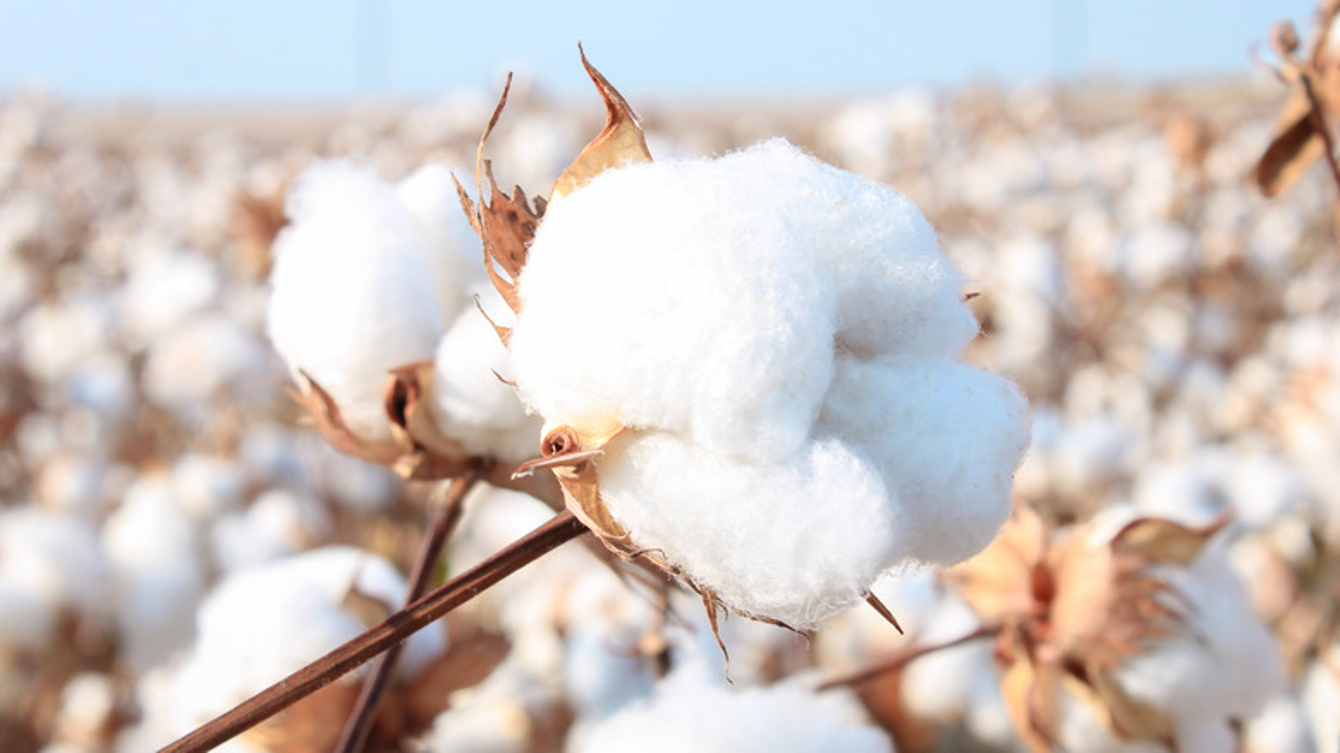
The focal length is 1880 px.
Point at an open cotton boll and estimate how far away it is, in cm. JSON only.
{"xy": [727, 294], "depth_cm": 27.0}
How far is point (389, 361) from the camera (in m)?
0.374
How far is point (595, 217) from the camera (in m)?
0.280
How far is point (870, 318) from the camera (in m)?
0.287
